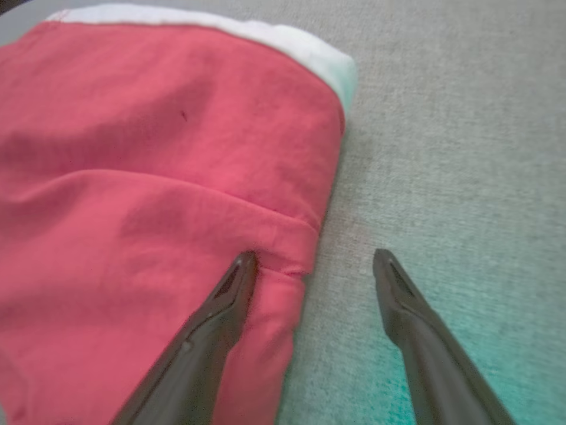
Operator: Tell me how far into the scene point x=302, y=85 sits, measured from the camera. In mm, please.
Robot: 107mm
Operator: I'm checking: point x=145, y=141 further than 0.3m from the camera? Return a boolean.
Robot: False
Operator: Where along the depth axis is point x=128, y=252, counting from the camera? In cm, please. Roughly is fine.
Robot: 10cm
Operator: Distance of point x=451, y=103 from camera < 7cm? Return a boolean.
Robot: False
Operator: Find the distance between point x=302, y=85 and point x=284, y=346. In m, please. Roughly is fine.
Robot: 0.09m
